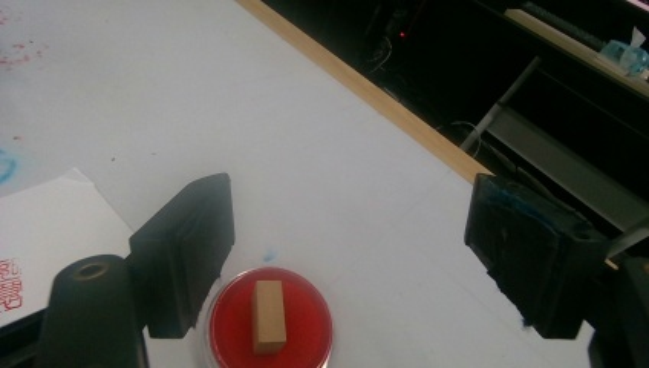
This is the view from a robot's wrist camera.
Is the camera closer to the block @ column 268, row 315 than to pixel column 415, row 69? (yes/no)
Yes
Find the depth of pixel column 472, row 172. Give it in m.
0.460
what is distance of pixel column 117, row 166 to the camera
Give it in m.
0.257
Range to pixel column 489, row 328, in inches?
10.7
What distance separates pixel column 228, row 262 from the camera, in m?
0.234
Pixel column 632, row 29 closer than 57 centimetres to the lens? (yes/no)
No
